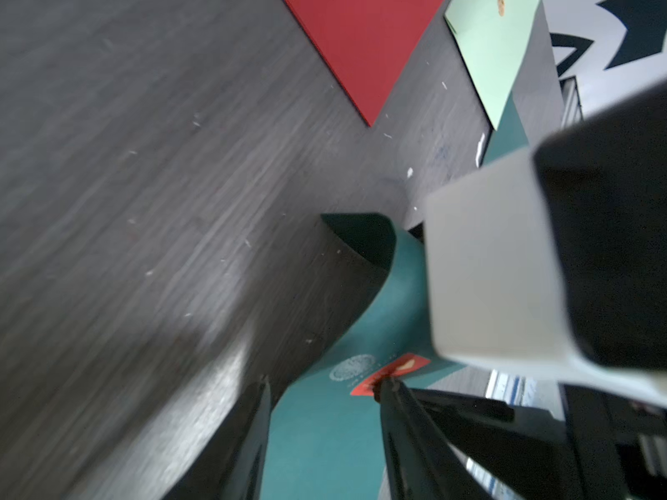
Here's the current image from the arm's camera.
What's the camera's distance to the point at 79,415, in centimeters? 8.1 centimeters
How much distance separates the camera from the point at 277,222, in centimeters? 12.3 centimeters
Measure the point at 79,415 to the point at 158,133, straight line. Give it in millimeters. 85 millimeters
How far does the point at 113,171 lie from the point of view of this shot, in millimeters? 83 millimeters
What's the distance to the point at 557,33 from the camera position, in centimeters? 44.4 centimeters
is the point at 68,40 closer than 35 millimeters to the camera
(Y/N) N
